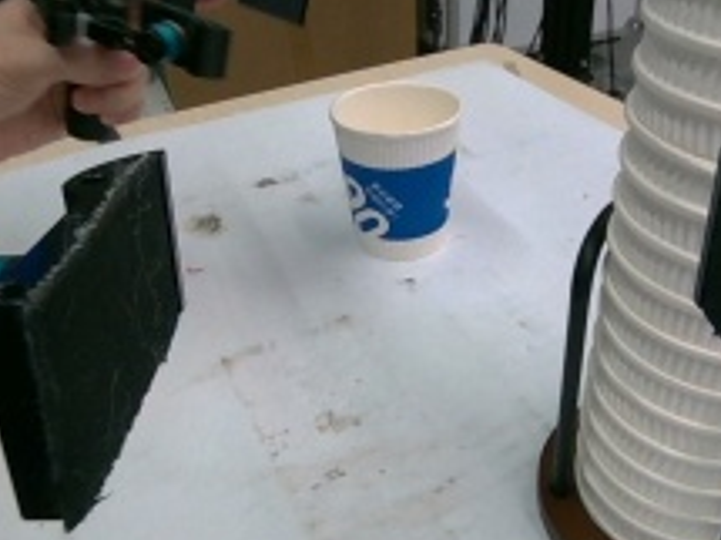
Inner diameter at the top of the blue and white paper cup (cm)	6.6
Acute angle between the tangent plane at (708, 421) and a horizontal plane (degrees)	88
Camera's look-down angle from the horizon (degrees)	35
